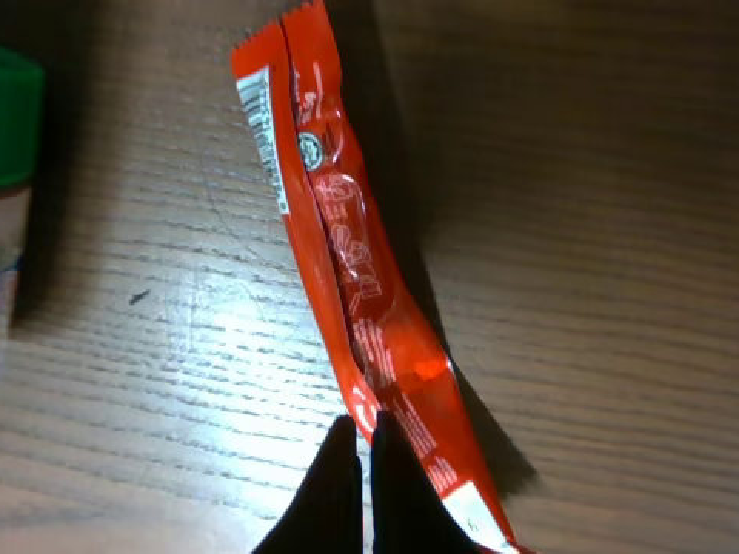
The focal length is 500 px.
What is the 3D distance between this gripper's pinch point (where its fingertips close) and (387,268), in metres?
0.04

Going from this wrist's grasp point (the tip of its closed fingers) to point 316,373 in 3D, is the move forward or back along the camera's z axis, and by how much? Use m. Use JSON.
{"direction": "forward", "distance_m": 0.047}

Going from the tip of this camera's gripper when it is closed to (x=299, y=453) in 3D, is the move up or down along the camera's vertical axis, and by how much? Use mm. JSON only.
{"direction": "down", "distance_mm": 19}

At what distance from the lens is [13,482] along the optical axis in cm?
15.5

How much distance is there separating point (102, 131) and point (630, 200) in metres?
0.14

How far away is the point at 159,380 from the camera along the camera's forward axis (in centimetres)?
14.4

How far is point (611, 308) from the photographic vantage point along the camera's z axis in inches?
5.30

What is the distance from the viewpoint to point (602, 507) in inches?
6.00

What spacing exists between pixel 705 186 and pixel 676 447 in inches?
2.95

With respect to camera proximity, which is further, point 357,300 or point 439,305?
point 439,305

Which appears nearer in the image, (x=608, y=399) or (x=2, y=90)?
(x=2, y=90)

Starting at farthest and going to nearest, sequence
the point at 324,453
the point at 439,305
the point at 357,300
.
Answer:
the point at 439,305 > the point at 357,300 > the point at 324,453

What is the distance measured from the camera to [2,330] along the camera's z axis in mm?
116

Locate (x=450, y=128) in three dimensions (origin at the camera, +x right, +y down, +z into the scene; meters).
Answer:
(0.020, -0.036, 0.123)

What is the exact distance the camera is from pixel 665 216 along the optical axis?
12.8 cm

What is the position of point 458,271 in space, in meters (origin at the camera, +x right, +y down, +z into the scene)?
(0.023, -0.001, 0.133)

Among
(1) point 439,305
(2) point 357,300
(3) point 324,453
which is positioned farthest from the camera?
(1) point 439,305

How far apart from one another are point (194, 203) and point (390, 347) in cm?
6.3

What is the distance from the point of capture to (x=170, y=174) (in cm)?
12.7

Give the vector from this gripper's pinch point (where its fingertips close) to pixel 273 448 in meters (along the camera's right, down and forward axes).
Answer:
(-0.026, 0.017, 0.055)

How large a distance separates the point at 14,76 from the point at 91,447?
0.11 m

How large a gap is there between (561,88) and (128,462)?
0.16 m

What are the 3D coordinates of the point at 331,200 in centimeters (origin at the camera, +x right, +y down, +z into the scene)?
(-0.8, -1.7, 10.9)

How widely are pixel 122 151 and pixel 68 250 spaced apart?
0.03m

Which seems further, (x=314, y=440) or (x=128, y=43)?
(x=314, y=440)

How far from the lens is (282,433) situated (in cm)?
14.8

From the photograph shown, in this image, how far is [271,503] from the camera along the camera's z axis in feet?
0.51
